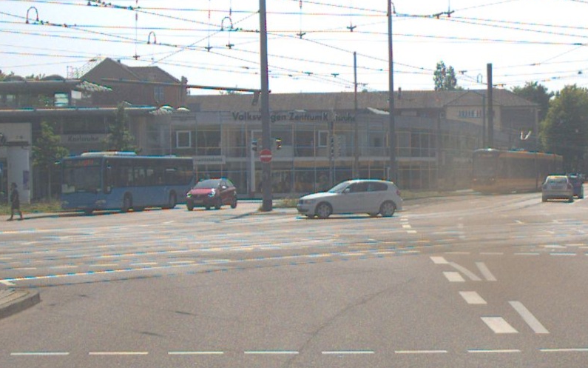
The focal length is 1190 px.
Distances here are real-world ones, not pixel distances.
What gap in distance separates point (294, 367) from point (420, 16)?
71.9 ft

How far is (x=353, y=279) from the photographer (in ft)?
60.3

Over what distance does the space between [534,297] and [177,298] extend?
4.77 metres

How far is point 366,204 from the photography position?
46.6 metres

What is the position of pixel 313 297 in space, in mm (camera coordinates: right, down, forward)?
(266, 1435, 15853)

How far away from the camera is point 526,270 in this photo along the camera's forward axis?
64.7ft

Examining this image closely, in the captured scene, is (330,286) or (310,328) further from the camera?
(330,286)

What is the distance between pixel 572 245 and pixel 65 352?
16369mm

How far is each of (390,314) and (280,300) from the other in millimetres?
1961

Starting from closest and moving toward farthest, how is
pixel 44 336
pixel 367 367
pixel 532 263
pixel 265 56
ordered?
pixel 367 367 → pixel 44 336 → pixel 532 263 → pixel 265 56

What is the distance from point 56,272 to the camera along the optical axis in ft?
66.1

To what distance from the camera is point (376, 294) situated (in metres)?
16.3

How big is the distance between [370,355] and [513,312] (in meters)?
3.93

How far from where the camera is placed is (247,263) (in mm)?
21247

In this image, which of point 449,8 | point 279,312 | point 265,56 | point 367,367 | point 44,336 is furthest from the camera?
point 265,56

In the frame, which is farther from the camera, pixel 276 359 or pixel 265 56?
pixel 265 56

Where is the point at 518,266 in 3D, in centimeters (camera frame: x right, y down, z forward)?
(385, 136, 2031)

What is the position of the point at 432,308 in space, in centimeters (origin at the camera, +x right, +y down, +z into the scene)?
(172, 147, 1480)

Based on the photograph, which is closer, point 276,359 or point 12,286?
point 276,359

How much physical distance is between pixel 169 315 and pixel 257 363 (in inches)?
143

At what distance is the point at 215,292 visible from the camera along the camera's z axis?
16476 millimetres

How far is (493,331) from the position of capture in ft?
41.4

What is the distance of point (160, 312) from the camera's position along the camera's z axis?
1419cm
